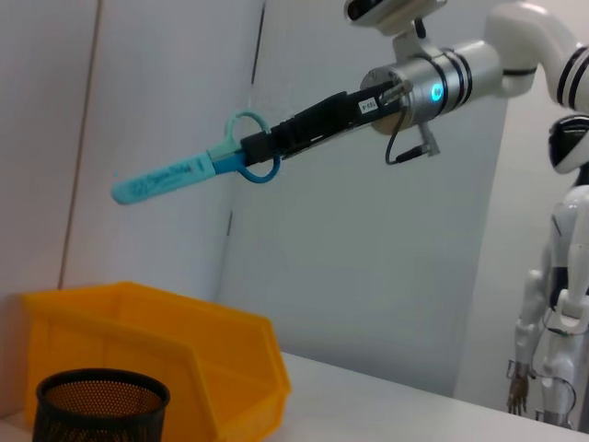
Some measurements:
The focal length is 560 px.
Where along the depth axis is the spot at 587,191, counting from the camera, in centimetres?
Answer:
176.1 cm
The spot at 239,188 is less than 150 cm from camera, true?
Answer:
Yep
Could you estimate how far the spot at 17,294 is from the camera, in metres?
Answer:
0.515 m
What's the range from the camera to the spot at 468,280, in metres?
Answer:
0.817 m
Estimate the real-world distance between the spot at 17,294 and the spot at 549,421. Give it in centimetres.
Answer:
158.2 cm
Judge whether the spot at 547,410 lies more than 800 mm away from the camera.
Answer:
Yep
